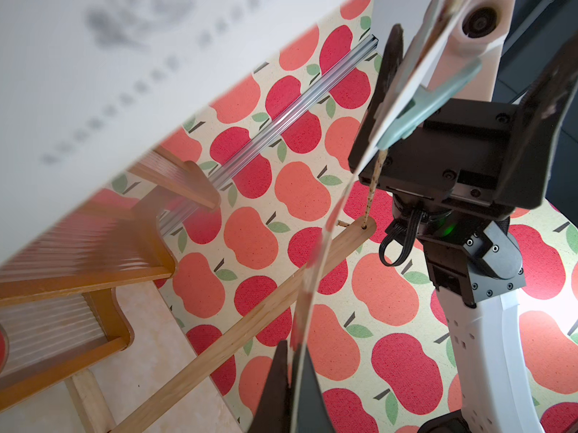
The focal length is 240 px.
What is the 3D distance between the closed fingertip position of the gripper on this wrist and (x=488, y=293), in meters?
0.229

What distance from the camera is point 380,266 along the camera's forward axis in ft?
2.191

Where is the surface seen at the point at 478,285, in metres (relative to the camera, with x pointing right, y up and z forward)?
(0.178, -0.061, 0.231)

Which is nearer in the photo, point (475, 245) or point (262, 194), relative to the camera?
point (475, 245)

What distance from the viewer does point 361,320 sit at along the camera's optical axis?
0.652 meters

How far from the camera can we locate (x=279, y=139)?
0.769 metres

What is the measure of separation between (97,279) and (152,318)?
1.053 feet

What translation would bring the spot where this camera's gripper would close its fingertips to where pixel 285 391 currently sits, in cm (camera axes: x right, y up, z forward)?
(-0.1, 0.3, -2.7)

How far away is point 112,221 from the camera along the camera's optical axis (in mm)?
406

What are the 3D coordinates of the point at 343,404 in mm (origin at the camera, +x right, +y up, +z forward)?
(138, -449, 627)

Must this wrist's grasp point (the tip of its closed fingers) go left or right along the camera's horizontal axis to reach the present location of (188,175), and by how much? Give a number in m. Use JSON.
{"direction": "left", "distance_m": 0.184}

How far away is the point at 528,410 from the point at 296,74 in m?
0.727

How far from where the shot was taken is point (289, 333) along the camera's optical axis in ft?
2.192

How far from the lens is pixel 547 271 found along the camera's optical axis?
1.959ft

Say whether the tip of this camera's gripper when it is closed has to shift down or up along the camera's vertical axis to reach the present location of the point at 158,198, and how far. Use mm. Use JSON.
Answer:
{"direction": "up", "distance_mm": 82}

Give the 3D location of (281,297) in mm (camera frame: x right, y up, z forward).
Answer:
(-10, -99, 320)

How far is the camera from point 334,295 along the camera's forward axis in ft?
2.201

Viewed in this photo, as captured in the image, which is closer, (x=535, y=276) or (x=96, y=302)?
(x=96, y=302)

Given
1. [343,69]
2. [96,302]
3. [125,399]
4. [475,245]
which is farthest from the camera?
[343,69]

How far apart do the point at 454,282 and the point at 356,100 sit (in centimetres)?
64.7

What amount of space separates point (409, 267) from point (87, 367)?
27.39 inches

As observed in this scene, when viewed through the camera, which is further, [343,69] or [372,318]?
[343,69]

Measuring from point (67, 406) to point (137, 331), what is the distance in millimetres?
180

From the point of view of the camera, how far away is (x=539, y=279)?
1.958 ft

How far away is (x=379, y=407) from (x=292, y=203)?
543mm

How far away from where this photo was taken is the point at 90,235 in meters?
0.345

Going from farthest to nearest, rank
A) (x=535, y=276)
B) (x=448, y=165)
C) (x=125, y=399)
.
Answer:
1. (x=535, y=276)
2. (x=125, y=399)
3. (x=448, y=165)
